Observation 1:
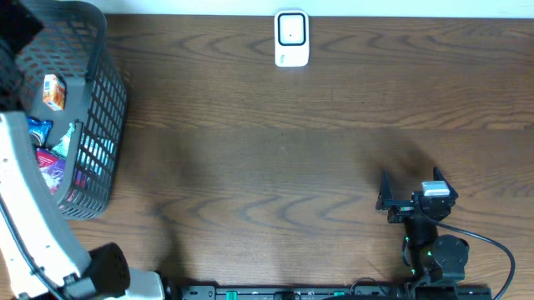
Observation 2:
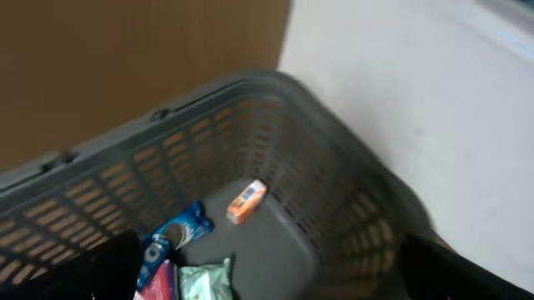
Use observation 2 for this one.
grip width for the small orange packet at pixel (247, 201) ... 42 millimeters
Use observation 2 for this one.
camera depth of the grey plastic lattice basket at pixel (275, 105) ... 381 millimeters
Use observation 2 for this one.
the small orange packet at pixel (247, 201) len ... 90 millimeters
